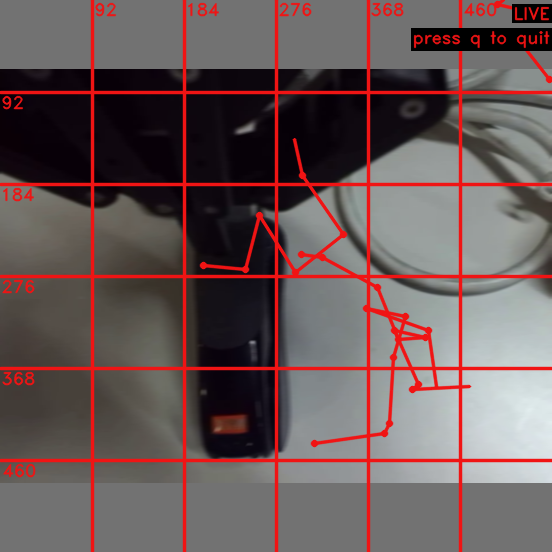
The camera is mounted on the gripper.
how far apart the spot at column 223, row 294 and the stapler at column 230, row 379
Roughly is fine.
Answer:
4 centimeters.
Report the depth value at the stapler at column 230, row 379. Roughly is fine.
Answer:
18 centimeters.
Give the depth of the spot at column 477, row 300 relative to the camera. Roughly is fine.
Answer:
22 centimeters.
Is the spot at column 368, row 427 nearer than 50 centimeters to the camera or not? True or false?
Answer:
True.
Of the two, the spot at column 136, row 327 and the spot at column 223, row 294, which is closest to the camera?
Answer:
The spot at column 223, row 294.
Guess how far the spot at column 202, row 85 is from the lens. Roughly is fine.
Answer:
7 centimeters.
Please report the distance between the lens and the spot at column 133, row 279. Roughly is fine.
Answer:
26 centimeters.
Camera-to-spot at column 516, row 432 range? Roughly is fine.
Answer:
20 centimeters.
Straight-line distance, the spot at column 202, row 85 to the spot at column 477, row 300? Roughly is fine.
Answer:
20 centimeters.
